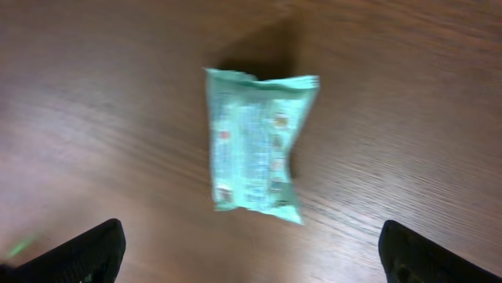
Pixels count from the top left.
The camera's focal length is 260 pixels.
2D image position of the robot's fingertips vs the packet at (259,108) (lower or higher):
lower
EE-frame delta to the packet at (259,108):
0.6 centimetres right, 2.1 centimetres up, 8.9 centimetres forward
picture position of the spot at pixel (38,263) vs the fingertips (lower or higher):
lower
